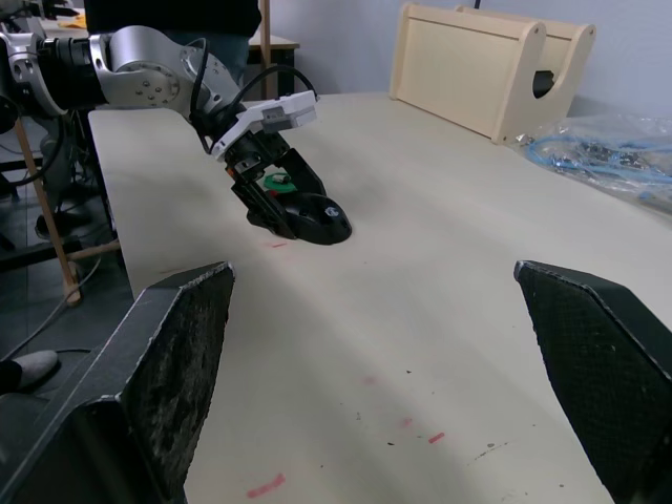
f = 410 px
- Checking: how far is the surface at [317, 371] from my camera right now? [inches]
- Approx. 10.5 in
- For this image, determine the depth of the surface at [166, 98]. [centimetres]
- Approx. 37.2 cm
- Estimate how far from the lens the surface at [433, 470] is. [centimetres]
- Approx. 21.5 cm
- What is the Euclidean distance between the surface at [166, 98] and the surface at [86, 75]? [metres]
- Approx. 0.064 m
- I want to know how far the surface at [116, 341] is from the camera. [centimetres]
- Approx. 6.2 cm
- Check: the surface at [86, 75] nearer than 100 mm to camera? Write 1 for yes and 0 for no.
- 0
